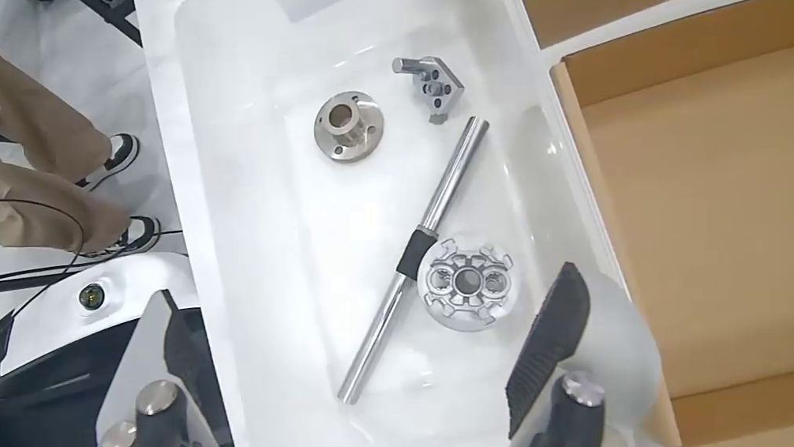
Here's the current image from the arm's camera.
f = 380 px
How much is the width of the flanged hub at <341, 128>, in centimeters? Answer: 6
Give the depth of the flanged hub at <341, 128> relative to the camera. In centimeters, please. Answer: 29
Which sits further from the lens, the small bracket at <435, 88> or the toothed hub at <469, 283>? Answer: small bracket
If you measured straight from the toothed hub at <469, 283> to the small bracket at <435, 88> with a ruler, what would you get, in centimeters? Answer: 15
